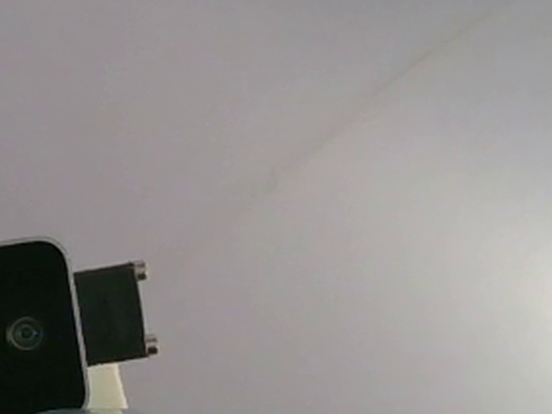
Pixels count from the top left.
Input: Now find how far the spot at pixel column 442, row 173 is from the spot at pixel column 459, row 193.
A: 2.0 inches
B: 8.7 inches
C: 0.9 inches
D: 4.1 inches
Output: C
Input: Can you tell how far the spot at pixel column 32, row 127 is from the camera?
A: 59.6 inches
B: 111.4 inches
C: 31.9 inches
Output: C
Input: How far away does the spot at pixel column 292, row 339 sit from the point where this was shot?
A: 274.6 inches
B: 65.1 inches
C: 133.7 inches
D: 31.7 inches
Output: D
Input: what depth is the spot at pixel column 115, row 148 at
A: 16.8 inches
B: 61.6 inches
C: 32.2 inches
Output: C
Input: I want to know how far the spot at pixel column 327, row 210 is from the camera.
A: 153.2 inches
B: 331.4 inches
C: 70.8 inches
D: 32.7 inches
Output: D
